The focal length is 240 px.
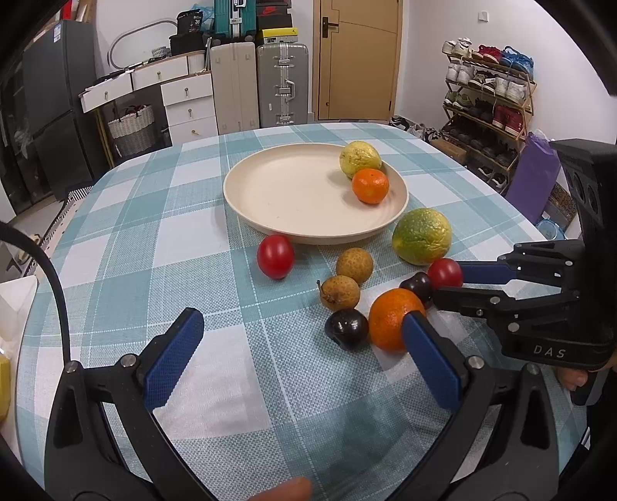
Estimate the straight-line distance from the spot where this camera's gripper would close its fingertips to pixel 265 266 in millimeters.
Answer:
76

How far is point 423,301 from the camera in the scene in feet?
0.577

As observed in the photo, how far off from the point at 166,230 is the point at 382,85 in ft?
10.003

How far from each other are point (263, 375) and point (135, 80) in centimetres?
259.8

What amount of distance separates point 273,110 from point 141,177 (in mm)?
1808

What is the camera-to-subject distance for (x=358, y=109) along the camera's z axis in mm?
2518

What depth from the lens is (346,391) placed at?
140 mm

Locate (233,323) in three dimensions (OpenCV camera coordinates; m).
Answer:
(-0.056, 0.067, 0.179)

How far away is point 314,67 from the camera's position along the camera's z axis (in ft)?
6.753

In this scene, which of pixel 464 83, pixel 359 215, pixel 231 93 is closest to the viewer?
pixel 359 215

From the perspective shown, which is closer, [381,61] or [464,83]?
[464,83]

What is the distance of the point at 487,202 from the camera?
0.325 m

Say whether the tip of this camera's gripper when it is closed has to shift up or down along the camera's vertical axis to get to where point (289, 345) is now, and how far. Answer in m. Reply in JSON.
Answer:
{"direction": "down", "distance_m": 0.044}

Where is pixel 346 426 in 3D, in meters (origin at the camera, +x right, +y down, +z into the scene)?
(0.029, 0.123, 0.120)

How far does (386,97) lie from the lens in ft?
8.083

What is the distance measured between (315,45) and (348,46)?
0.383m

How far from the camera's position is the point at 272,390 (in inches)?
5.55

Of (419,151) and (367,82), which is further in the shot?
(367,82)

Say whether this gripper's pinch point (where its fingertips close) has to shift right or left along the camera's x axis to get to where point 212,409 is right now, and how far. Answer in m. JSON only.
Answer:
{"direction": "left", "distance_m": 0.062}

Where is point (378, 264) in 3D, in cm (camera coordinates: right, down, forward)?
(7.5, 2.3, 22.7)

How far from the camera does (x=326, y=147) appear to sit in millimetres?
374

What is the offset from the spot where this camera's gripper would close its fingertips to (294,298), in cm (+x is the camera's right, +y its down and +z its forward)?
(-0.6, 1.4, 6.9)

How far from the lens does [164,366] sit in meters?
0.066

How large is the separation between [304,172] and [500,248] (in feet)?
1.026

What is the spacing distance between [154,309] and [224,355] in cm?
8.5

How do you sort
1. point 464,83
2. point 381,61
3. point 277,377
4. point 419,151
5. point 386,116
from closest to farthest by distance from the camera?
point 277,377 < point 419,151 < point 464,83 < point 381,61 < point 386,116

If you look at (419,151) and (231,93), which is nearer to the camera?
(419,151)
